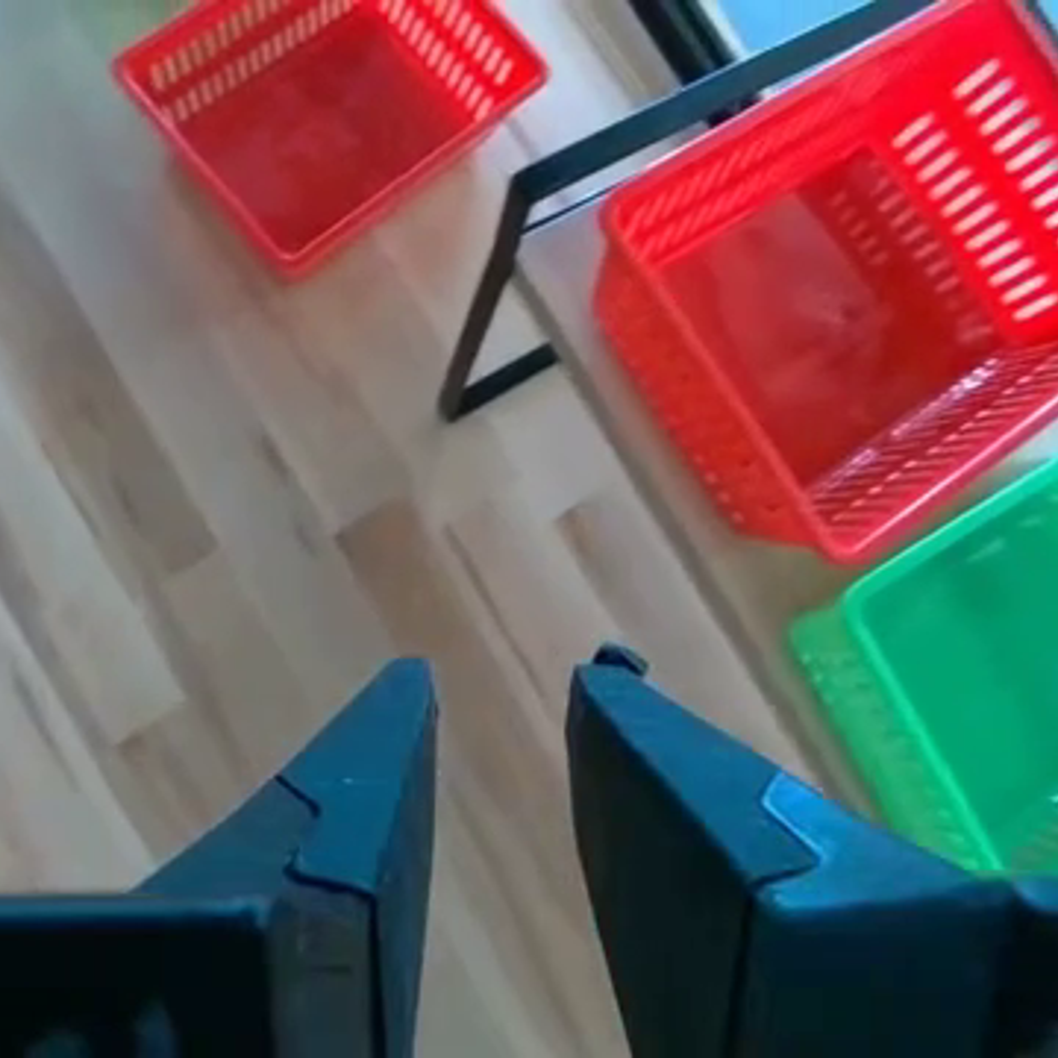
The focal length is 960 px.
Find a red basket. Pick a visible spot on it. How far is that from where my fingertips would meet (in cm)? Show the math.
Where the fingertips would meet: at (508, 695), depth: about 10.9 cm
Red basket: at (900, 263), depth: about 32.3 cm
Forward = object depth - fingertip depth = 32.3 - 10.9 = 21.4 cm
Right of the fingertips: about 15.5 cm
Down from the fingertips: about -11.0 cm
Distance = sqrt(forward^2 + right^2 + down^2) = sqrt(21.4^2 + 15.5^2 + (-11.0)^2) = 28.6 cm
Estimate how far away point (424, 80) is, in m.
0.471
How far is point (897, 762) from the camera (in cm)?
26.4
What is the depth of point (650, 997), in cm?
8.0
